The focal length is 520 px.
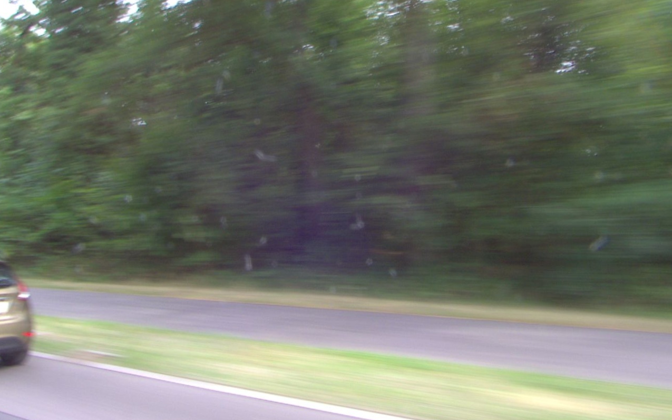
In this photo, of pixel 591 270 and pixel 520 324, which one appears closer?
pixel 520 324

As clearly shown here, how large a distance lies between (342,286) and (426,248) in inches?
97.9

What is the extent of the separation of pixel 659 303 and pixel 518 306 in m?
2.46

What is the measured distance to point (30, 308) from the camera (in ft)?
18.3

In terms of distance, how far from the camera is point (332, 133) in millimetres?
27926

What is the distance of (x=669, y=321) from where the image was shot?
8994 mm

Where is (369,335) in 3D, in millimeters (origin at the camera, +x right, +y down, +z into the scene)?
(519, 1878, 7991)

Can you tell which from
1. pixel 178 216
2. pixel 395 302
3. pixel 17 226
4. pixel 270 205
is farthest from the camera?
pixel 17 226

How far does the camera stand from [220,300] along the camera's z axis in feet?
39.7

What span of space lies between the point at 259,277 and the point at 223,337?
6775mm

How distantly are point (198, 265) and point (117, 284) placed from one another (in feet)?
8.21

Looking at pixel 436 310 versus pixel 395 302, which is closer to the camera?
pixel 436 310

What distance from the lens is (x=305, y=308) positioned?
10.7m

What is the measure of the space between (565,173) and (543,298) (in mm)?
2685

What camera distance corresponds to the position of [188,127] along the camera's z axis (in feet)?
51.8

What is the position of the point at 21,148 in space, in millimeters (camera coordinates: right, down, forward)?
(-16287, -3079, 26370)

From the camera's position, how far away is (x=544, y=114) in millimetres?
10314

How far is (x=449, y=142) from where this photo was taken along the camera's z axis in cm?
1408

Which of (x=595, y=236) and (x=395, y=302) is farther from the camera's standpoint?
(x=395, y=302)

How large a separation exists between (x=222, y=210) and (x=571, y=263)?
9.60 meters

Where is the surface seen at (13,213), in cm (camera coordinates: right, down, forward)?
(-1321, 14, 2073)

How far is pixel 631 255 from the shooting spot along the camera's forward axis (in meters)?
11.1

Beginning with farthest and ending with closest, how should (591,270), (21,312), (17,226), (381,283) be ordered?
(17,226), (381,283), (591,270), (21,312)
